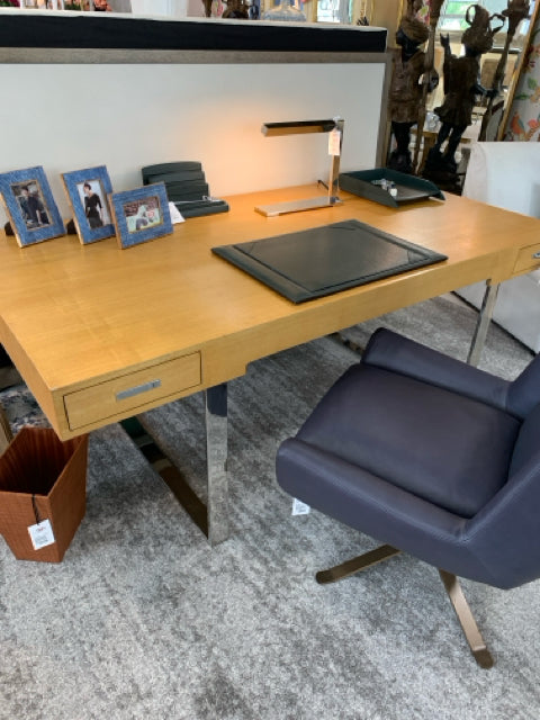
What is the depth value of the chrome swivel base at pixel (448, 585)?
7.5 feet
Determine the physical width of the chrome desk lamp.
1.0 feet
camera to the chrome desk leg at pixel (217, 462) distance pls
7.5 feet
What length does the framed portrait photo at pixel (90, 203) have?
0.7 feet
